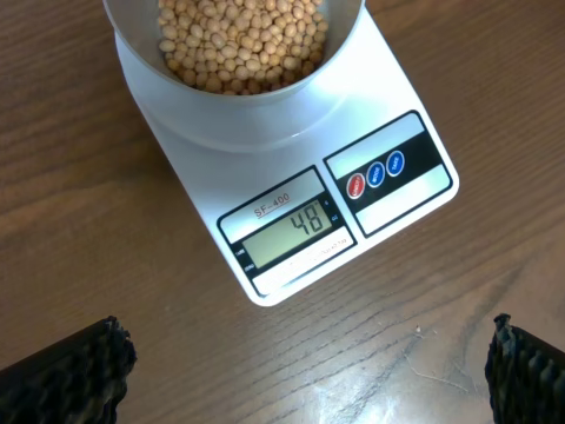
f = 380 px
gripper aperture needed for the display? 1.8 cm wide.
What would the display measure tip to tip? That's around 5.0 cm.
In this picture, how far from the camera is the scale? Its depth is about 23.2 cm.
